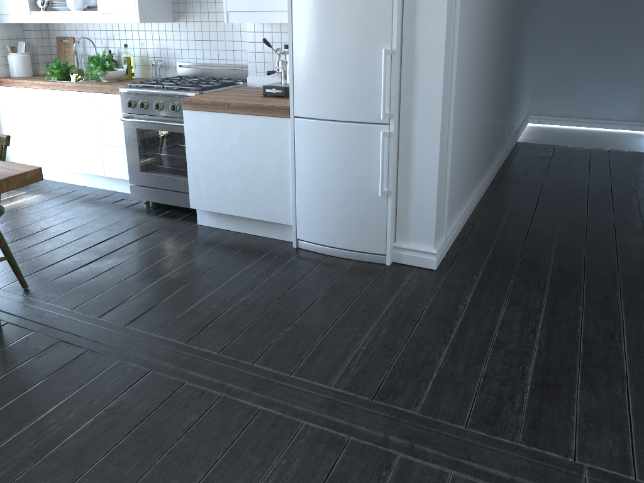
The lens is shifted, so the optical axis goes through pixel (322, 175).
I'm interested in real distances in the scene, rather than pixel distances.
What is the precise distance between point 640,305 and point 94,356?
255 cm

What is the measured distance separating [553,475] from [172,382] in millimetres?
1383

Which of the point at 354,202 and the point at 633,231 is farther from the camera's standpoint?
the point at 633,231

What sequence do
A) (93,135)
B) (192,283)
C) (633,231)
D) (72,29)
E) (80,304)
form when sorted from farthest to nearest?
(72,29)
(93,135)
(633,231)
(192,283)
(80,304)

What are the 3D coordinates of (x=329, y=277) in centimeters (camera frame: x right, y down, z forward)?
(4, 56, 303)

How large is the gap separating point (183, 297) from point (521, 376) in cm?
163

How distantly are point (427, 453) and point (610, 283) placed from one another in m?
1.68

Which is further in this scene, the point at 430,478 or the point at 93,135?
the point at 93,135

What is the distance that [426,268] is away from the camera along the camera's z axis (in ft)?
10.2

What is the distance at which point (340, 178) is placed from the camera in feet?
10.3

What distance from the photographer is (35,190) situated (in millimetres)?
4593

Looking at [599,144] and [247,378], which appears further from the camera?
[599,144]

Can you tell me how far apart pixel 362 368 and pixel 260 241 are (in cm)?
144

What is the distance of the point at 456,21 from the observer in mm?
2898

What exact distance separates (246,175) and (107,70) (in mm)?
1799

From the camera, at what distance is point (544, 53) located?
7.00 meters

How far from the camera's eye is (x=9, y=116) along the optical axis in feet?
15.7

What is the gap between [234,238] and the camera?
3.56 metres

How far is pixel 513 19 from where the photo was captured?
4972mm

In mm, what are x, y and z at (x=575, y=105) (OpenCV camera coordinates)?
(3202, -885, 6988)

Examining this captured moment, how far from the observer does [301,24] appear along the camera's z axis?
9.87 feet

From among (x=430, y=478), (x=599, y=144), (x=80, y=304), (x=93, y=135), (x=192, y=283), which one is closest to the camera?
(x=430, y=478)

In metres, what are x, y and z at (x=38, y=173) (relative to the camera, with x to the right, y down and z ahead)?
(-1.29, -0.01, 2.51)
